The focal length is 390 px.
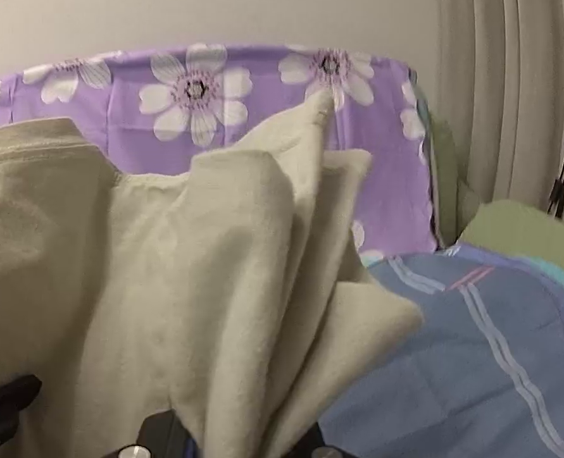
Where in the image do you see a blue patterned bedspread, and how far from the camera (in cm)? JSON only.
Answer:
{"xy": [511, 362], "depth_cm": 38.0}

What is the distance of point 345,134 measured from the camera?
2.828 ft

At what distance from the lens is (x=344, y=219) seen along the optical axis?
0.334 feet

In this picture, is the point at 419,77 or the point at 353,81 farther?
the point at 419,77

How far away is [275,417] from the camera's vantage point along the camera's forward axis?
80 mm

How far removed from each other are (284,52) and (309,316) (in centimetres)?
89.9

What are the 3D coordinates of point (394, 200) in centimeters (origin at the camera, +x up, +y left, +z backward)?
(6.8, -25.4, -86.1)

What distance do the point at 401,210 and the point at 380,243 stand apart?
0.317 ft

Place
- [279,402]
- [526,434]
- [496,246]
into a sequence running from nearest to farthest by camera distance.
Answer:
[279,402], [526,434], [496,246]

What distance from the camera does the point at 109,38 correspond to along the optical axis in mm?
846

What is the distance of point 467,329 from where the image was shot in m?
0.421

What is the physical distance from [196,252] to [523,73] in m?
1.069

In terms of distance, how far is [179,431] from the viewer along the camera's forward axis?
3.20 inches

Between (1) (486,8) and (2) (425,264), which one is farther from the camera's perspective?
(1) (486,8)

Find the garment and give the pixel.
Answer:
[125,274]

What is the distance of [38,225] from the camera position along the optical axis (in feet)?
0.430

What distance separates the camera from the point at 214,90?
2.688 feet

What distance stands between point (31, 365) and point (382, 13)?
123.7 centimetres

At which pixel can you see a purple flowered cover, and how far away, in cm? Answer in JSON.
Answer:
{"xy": [195, 91], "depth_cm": 81.0}

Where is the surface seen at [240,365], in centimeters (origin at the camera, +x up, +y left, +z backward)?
(-2.9, 0.8, -7.8)
